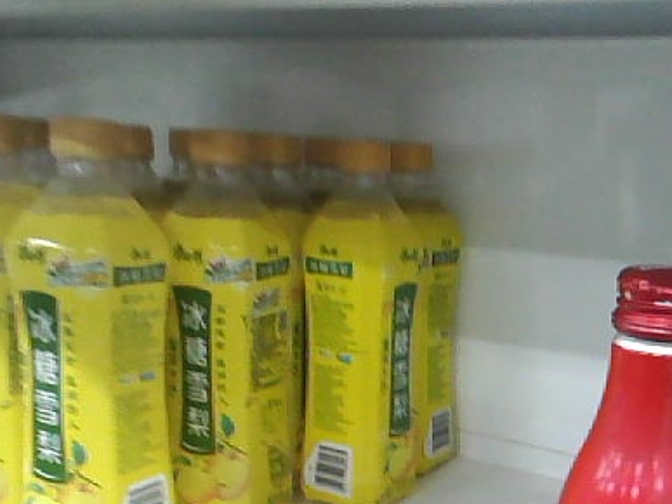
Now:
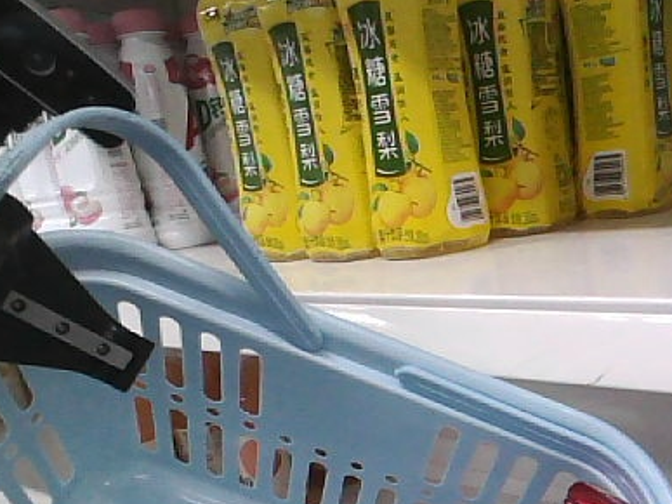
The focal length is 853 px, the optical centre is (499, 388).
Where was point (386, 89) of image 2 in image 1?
[55, 389]
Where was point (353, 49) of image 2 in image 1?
[23, 333]
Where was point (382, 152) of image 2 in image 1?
[43, 452]
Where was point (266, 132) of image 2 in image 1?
out of view
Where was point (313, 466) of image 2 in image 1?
out of view
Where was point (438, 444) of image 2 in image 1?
out of view
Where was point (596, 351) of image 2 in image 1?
out of view
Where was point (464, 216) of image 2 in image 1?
out of view
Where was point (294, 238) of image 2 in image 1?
out of view
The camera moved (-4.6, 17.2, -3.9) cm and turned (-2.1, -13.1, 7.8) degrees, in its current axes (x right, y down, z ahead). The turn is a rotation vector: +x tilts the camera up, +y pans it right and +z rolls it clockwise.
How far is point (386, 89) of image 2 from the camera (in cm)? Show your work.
Same point in image 1: (55, 389)
Lens distortion: small
Without the rotation = (55, 389) rotated by (2.1, 13.1, -7.8) degrees = (281, 402)
Disparity in y = 402 - 89 = 313 px
Pixels from centre = 402 - 388 = 14 px
Depth = (focal length * move down - pixels from centre * move ahead) / disparity = (853 * 17.2 - 14 * (-3.9)) / 313 = (14671.6 - (-54.6)) / 313 = 14726.2 / 313 = 47.0 cm
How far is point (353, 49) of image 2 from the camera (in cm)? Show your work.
Same point in image 1: (23, 333)
Lens distortion: small
Without the rotation = (23, 333) rotated by (2.1, 13.1, -7.8) degrees = (248, 355)
Disparity in y = 355 - 49 = 306 px
Pixels from centre = 355 - 388 = -33 px
Depth = (focal length * move down - pixels from centre * move ahead) / disparity = (853 * 17.2 - (-33) * (-3.9)) / 306 = (14671.6 - 128.7) / 306 = 14542.9 / 306 = 47.5 cm
